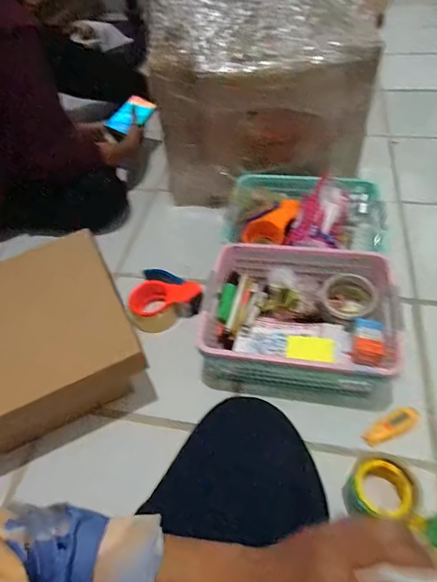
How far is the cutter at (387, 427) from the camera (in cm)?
60.8
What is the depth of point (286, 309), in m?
0.650
